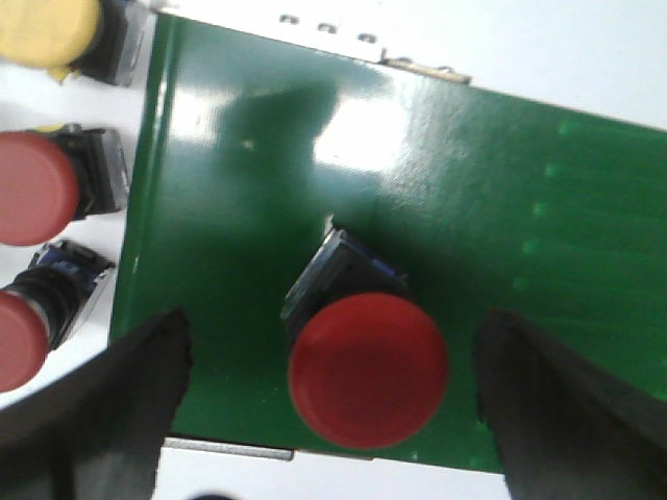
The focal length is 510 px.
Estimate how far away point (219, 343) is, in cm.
19.3
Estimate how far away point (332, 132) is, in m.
0.181
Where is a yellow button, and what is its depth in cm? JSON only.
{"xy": [45, 33], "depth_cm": 16.2}
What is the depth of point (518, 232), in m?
0.195
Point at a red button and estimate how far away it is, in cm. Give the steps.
Position in the image: (369, 367)
Endpoints: (290, 370), (447, 370)
Apparent span = 447 - 290 = 157 px
Real span ≈ 4.5 cm
Distance from the camera = focal length * real span / apparent span = 510 * 4.5 / 157 = 14.6 cm
